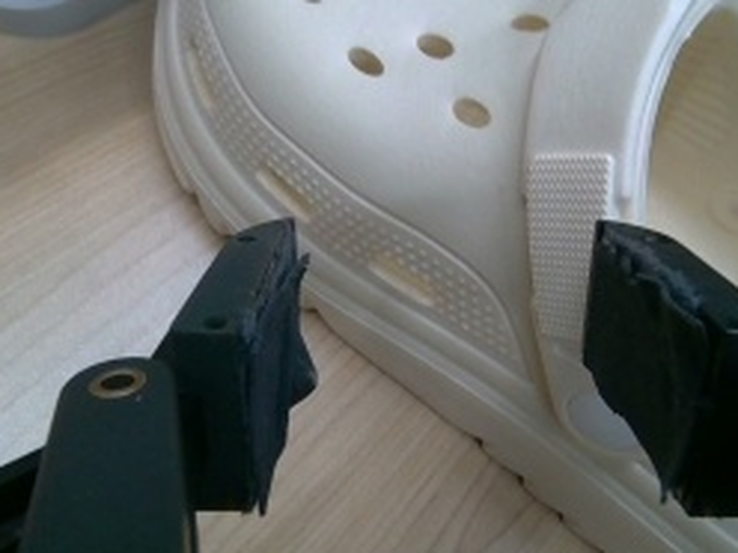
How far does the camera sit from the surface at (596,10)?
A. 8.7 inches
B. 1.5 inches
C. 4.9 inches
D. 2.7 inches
C.
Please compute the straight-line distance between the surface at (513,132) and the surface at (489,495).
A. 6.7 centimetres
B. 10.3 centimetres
B.
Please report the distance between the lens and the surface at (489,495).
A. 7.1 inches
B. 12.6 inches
A.
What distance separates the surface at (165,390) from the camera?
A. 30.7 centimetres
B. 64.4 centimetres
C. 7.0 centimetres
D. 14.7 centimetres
C.
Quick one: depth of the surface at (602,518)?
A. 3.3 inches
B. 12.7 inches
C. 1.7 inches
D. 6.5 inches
D.
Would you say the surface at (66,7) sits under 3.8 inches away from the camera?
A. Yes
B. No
B.
